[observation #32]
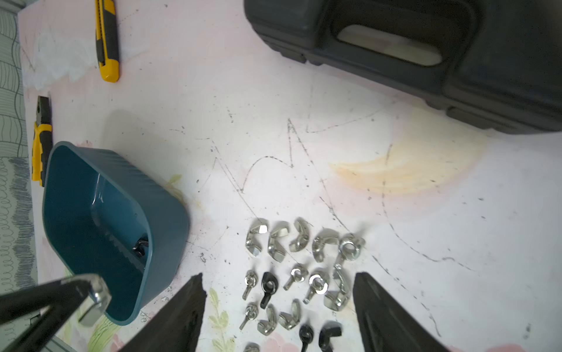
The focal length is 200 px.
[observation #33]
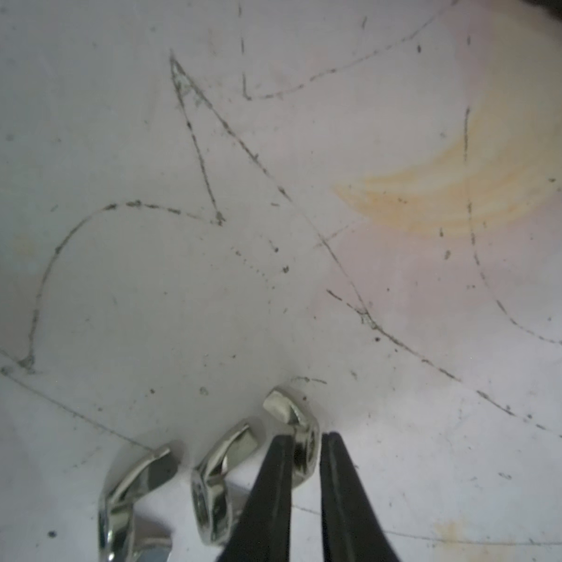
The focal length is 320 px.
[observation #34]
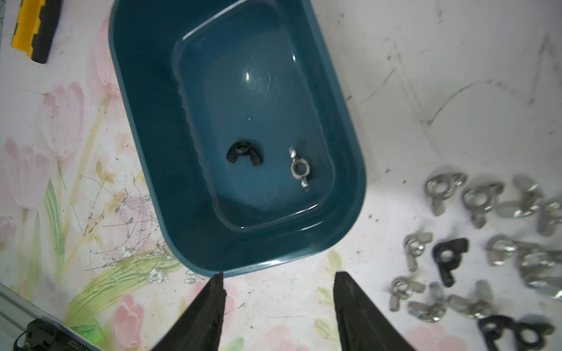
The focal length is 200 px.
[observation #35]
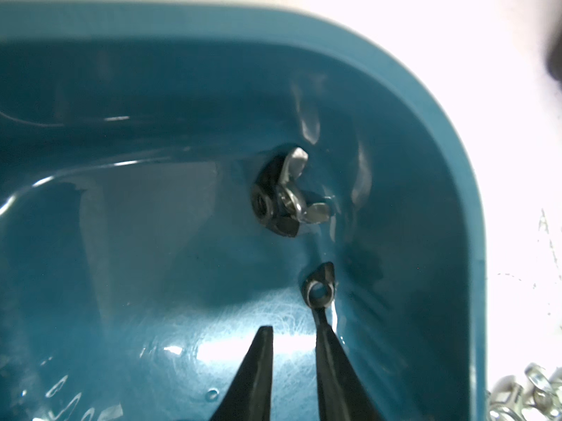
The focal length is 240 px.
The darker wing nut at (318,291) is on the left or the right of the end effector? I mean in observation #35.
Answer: Right.
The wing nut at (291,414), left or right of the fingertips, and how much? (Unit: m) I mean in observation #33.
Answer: Left: 0.006 m.
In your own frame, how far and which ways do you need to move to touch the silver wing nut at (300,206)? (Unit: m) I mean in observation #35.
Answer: Right: 0.002 m / up: 0.042 m / forward: 0.028 m.
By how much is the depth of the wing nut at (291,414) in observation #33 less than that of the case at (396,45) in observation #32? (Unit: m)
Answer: 0.063 m.
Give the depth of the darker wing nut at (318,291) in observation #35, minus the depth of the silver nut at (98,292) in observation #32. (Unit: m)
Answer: -0.030 m.
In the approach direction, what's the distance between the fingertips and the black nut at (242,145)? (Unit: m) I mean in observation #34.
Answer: 0.134 m.
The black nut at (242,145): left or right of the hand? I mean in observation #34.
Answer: Left.
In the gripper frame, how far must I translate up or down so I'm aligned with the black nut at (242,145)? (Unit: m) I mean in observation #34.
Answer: Up: 0.018 m.
